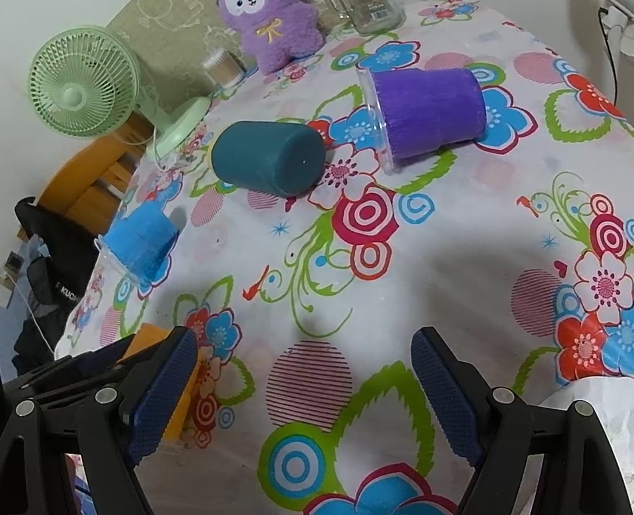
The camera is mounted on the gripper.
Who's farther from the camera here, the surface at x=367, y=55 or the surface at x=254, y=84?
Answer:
The surface at x=254, y=84, by depth.
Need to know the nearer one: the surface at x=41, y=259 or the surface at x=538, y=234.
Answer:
The surface at x=538, y=234 is nearer the lens.
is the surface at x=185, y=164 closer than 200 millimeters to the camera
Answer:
No.
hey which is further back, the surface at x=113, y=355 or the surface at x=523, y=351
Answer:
The surface at x=113, y=355 is further.
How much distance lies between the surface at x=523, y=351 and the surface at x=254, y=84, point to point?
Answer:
Looks like 530 millimeters.
